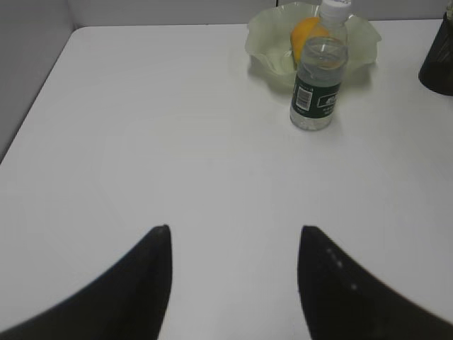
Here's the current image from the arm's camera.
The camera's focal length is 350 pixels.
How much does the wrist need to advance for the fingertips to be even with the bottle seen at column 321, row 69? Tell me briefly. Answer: 33 centimetres ahead.
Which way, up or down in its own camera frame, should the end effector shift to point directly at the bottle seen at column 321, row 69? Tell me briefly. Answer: Up, in the image.
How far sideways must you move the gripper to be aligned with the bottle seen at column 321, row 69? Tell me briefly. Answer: Estimate: 11 centimetres right.
